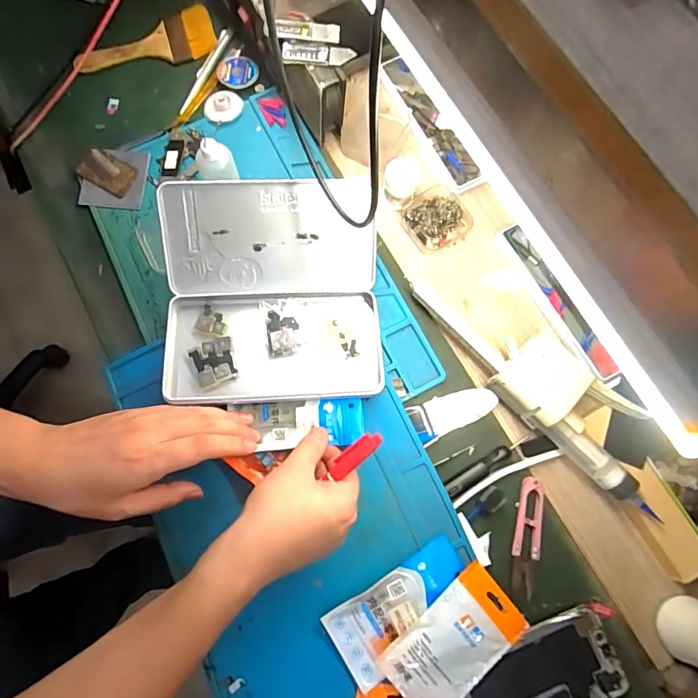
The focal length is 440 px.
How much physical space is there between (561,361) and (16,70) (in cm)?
66.6

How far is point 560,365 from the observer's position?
387mm

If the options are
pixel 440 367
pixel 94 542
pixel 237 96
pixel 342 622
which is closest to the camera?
pixel 342 622

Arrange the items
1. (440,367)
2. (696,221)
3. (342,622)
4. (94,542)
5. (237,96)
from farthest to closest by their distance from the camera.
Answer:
(94,542)
(237,96)
(440,367)
(342,622)
(696,221)

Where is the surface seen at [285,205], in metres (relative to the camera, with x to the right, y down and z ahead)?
(-0.058, -0.131, 0.394)

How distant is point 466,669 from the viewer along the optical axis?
37.2cm

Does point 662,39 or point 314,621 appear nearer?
point 662,39

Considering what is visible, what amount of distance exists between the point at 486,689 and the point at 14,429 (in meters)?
0.42

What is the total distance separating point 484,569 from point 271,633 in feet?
0.62

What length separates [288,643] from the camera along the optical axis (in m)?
0.37

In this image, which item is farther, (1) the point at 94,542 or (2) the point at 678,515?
(1) the point at 94,542

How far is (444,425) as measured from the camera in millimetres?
423

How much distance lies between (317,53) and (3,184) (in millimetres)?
1318

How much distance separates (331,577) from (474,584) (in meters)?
0.12

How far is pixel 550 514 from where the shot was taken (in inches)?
16.13

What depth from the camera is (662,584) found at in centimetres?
40.2

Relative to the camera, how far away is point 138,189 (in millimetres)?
455

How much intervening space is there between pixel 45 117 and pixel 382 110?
0.37m

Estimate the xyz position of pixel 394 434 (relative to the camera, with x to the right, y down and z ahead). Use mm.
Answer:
(41, 77, 405)

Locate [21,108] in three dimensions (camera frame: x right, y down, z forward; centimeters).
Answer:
(-36.5, -26.9, 46.6)

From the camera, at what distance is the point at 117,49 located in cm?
48.4

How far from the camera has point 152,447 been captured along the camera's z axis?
1.037 feet

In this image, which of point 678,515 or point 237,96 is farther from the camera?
point 237,96
